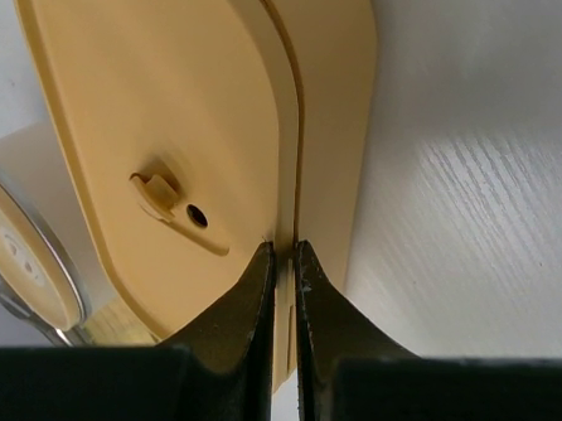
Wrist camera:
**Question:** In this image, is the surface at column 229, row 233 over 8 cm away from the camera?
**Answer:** Yes.

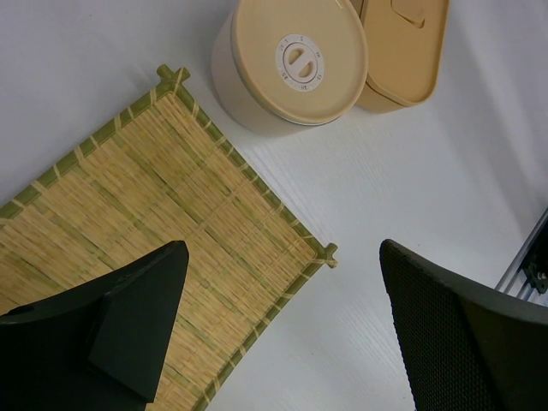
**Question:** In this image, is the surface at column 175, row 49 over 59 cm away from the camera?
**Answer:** No.

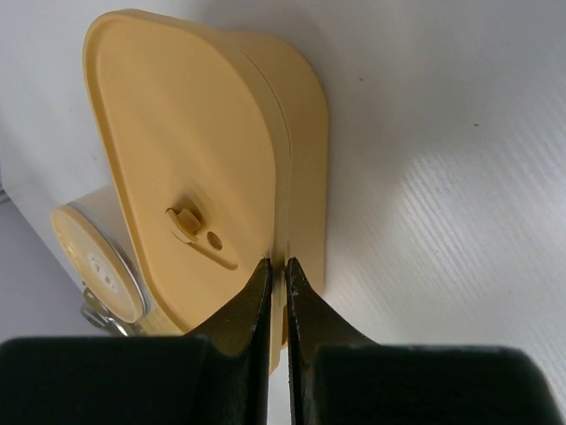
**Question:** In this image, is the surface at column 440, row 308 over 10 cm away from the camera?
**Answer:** Yes.

